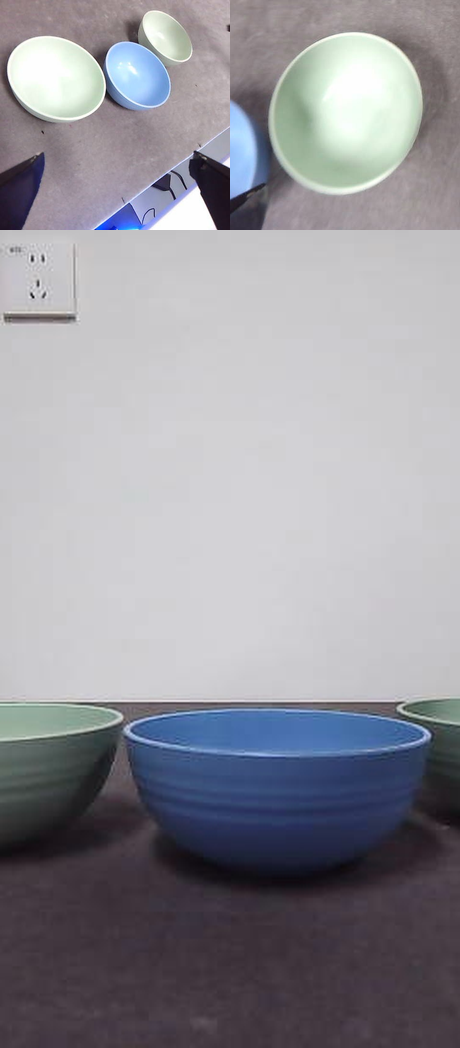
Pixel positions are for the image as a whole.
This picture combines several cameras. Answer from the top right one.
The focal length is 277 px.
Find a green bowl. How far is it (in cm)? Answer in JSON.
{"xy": [346, 110], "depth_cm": 29.0}
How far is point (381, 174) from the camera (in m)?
0.217
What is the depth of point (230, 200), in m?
0.110
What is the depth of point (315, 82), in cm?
27.9
